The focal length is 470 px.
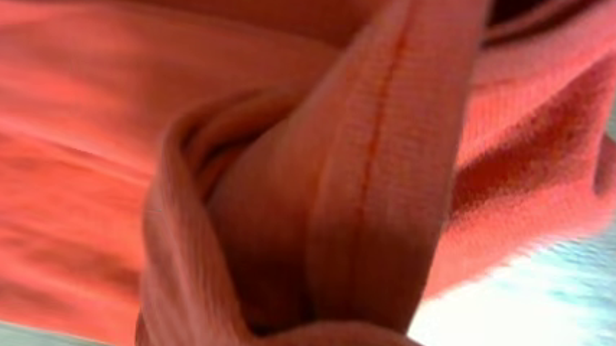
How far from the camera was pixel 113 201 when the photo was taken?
180mm

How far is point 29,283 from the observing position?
0.19 m

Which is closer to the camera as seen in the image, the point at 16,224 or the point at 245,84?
the point at 245,84

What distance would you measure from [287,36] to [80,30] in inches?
2.81

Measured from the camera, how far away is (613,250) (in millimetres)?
175

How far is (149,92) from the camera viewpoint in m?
0.16

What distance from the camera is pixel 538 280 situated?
0.18 metres

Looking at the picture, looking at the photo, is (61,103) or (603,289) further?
(603,289)

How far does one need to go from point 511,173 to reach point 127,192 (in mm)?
137

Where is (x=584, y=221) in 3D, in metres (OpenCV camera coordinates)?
(0.092, 0.016, 0.168)

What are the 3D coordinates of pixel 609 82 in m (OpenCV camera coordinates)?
(0.087, -0.026, 0.149)

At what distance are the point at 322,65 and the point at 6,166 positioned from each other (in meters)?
0.13

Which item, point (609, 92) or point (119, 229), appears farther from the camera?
point (119, 229)

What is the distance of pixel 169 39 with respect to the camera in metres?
0.15

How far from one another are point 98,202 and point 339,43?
0.366 feet

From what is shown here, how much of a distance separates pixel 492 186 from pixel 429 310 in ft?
0.21

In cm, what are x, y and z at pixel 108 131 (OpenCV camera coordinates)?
(-7.2, -1.5, 16.3)

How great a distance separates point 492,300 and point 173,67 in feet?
0.48

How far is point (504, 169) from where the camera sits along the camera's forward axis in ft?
0.51

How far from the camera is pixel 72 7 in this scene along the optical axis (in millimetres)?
151

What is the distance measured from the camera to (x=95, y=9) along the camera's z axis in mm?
151
